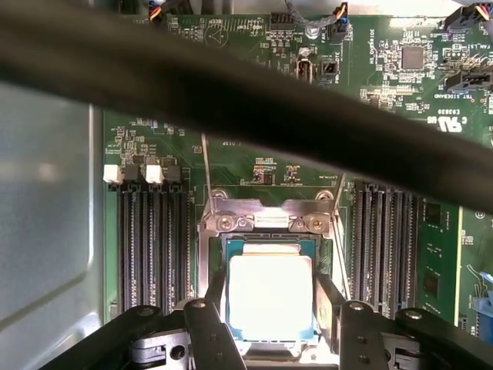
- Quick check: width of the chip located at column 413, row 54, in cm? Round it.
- Maybe 1 cm.
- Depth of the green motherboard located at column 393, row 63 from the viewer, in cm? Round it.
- I'd estimate 16 cm.
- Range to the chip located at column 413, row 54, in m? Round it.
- It's about 0.16 m away.
